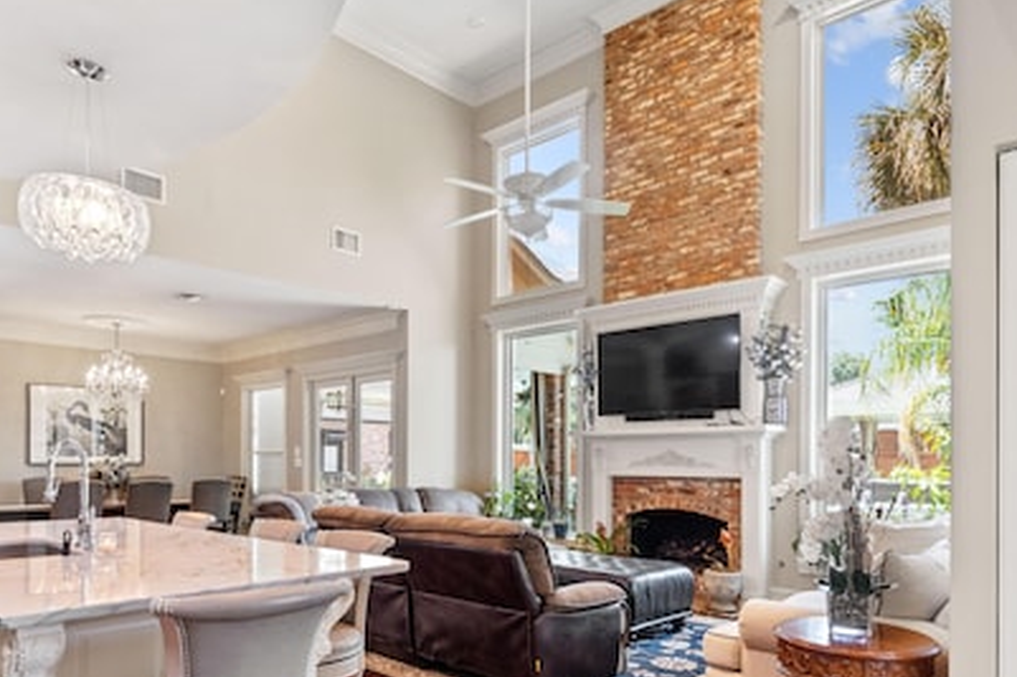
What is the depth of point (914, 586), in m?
2.86
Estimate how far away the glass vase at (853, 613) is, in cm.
250.5
